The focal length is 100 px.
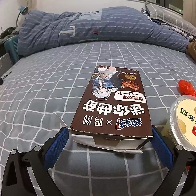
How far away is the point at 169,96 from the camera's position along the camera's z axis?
0.606 ft

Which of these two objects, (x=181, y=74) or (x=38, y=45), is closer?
(x=181, y=74)

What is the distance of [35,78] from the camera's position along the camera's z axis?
29.8 cm

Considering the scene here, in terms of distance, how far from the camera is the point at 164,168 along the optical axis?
0.285 ft

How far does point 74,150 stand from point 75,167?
2.6 centimetres

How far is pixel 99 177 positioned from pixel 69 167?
4.1cm

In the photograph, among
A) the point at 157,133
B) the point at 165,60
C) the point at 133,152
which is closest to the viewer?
the point at 157,133

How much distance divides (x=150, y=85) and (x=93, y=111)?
17.6 centimetres

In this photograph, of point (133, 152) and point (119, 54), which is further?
point (119, 54)

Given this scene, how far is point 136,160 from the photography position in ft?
0.351

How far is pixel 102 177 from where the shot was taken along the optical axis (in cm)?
9.4

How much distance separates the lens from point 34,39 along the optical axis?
53.4 centimetres

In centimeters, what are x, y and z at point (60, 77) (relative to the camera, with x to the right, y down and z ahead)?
(-11.4, -6.3, 28.1)

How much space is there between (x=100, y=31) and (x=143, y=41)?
325 millimetres

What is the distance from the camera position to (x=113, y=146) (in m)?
0.107

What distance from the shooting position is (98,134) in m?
0.094

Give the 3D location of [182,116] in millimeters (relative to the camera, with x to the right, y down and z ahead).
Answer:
(92, 20, 78)

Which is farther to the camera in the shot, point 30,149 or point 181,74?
point 181,74

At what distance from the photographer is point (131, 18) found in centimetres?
49.3

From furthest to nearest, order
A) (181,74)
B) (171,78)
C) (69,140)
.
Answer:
1. (181,74)
2. (171,78)
3. (69,140)

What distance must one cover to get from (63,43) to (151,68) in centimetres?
64.0

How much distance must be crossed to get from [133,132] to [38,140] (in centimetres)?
14.5

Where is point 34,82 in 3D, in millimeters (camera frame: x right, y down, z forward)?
(-213, -52, 278)
